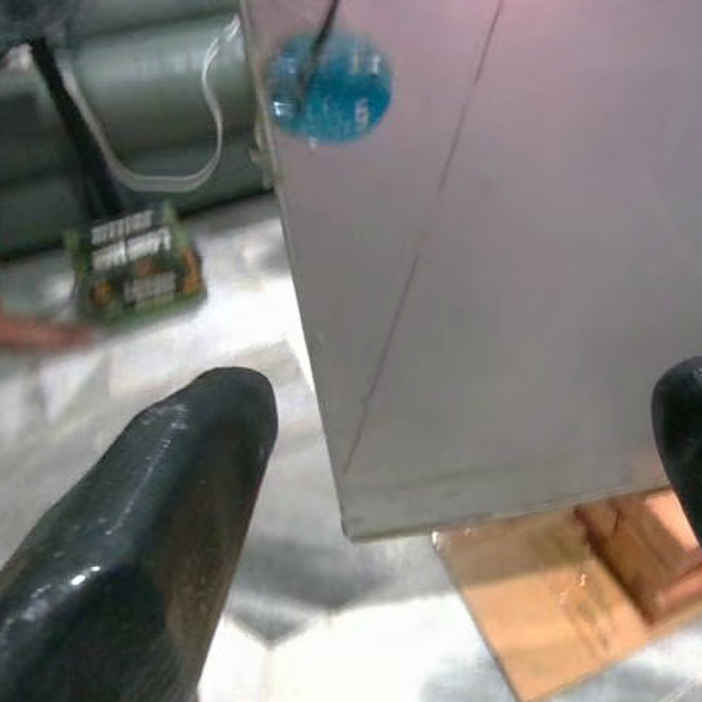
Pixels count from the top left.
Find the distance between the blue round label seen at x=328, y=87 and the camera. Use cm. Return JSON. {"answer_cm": 32.1}
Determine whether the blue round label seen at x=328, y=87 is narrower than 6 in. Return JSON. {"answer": true}
